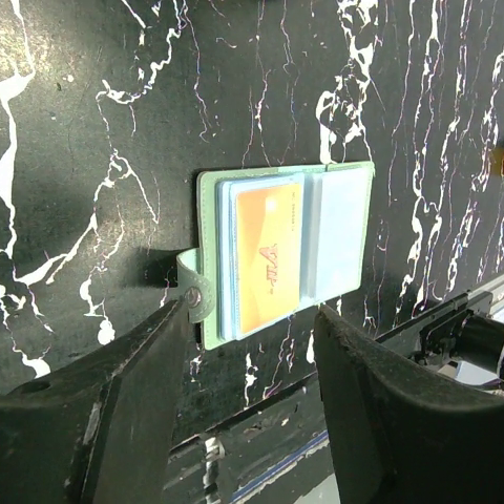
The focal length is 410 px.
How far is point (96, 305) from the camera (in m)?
0.197
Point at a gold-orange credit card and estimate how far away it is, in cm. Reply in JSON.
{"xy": [267, 212], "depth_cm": 24.2}
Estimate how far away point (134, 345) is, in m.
0.097
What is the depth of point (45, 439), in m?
0.051
